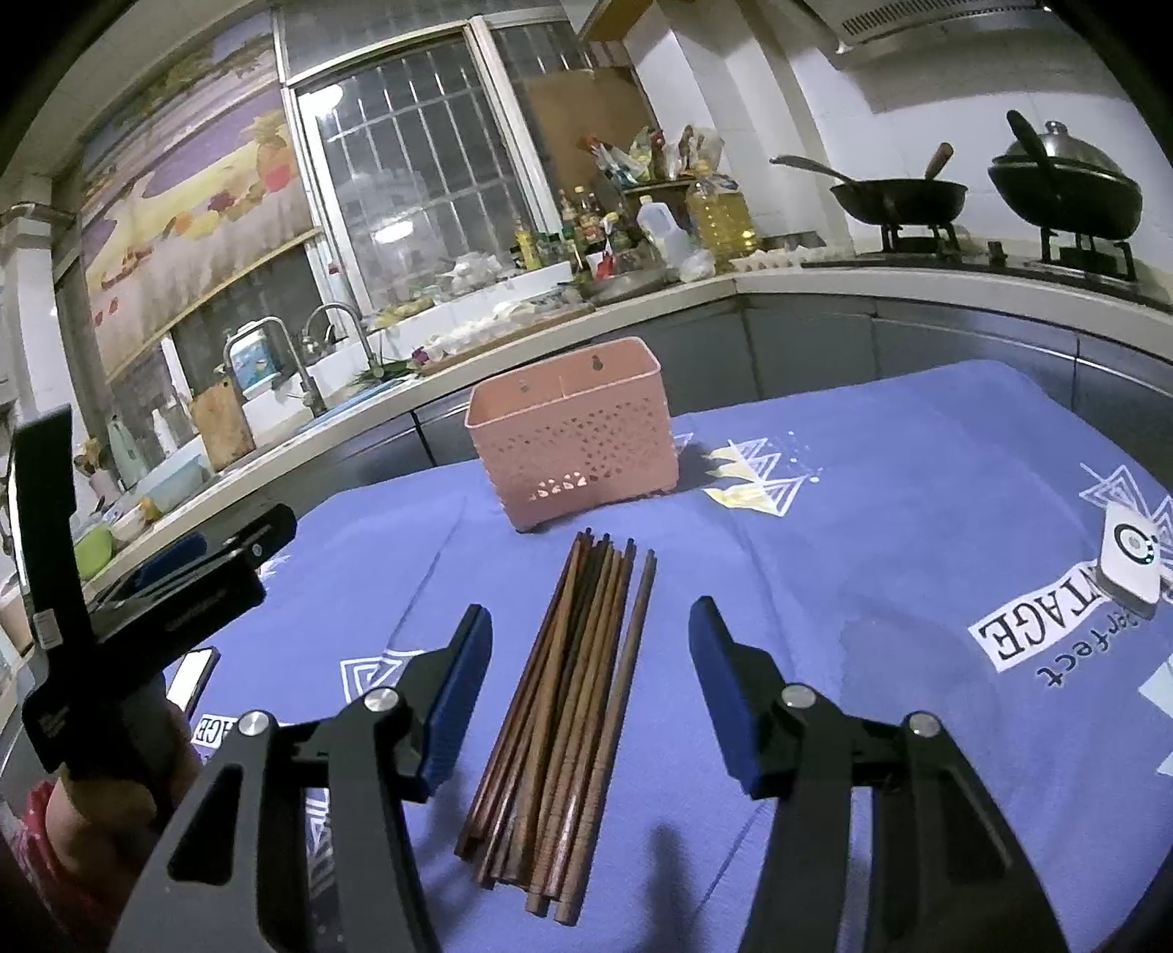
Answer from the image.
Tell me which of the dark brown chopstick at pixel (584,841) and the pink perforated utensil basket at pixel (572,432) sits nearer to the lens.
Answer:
dark brown chopstick
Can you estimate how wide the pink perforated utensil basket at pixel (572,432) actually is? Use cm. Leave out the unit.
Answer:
15.7
